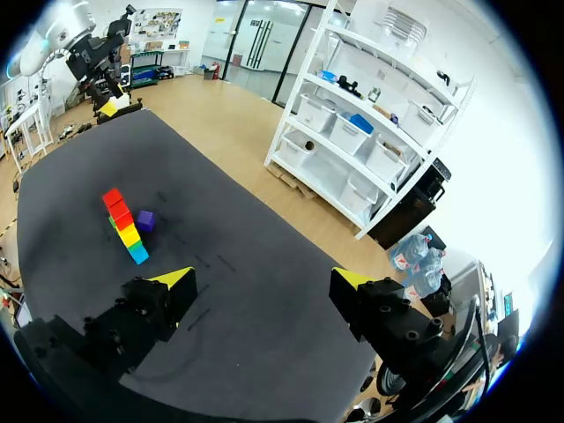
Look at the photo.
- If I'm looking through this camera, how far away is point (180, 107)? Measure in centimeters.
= 199.0
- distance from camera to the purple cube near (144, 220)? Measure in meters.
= 0.307
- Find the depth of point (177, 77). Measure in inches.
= 103.1
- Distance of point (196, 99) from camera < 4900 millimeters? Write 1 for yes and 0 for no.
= 1
